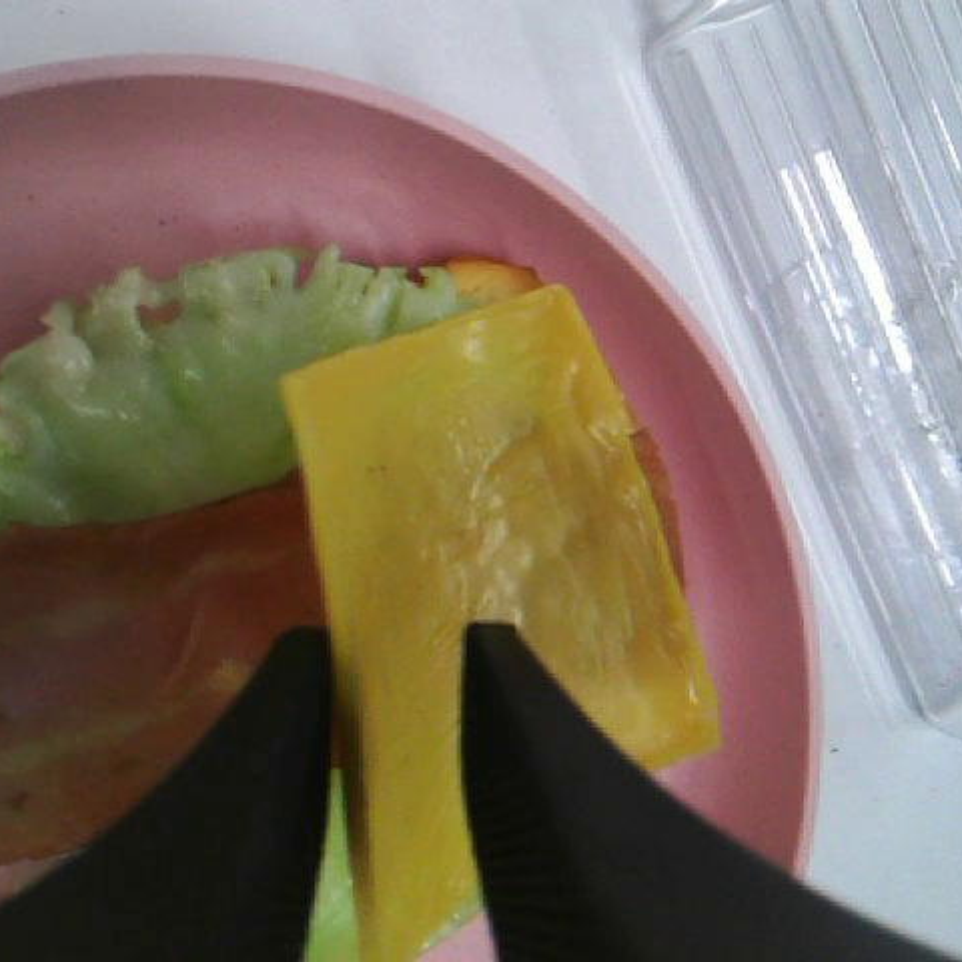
Please report the distance between the fingertips and the lettuce at x=141, y=409. Answer: 2.3 inches
